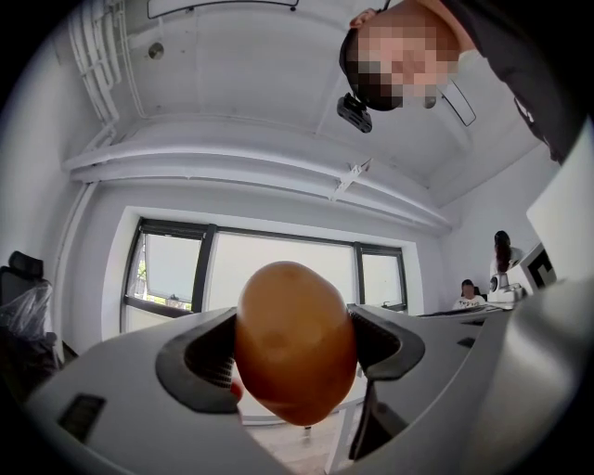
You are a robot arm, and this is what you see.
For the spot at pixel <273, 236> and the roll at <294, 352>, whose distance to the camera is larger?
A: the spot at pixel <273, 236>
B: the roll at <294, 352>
A
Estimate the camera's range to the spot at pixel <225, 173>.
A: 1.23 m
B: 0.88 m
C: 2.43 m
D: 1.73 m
B
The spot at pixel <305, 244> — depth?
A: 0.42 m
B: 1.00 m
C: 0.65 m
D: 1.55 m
D
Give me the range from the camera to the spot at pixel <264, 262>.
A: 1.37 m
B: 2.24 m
A
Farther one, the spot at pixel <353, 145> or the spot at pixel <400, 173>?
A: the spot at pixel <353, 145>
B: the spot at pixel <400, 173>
B
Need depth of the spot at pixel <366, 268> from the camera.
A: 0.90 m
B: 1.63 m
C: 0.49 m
B
